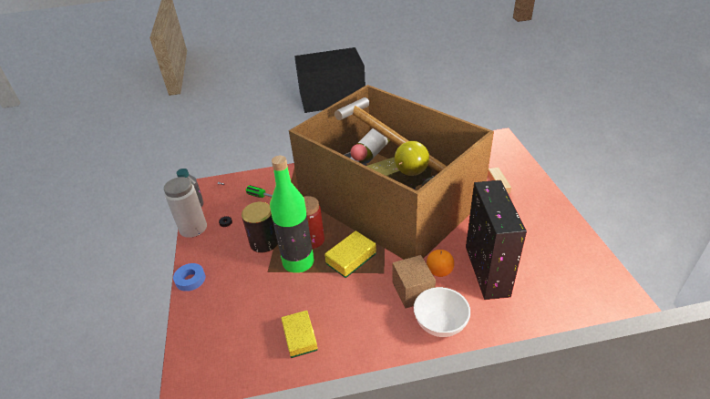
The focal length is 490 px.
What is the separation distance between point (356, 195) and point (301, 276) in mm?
231

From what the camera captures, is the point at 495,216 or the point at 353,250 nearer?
the point at 495,216

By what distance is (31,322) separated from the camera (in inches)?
76.61

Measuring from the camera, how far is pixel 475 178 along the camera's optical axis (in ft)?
3.966

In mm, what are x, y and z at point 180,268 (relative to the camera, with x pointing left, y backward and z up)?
(417, -1167, -164)

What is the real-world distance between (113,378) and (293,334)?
110.0 cm

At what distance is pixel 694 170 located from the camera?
2.439 meters

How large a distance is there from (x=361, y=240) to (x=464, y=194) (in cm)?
27.5

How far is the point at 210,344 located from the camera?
1.022m

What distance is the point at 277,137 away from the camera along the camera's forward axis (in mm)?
2885

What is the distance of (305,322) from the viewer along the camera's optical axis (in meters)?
1.018

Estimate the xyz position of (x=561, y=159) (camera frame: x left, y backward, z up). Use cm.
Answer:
(-107.0, -256.5, 20.5)

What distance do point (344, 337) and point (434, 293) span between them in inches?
8.33

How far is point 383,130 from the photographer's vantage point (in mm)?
1255

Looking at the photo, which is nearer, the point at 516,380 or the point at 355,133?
the point at 516,380

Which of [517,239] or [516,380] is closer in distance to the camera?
[516,380]

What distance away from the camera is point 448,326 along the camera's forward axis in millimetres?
1020
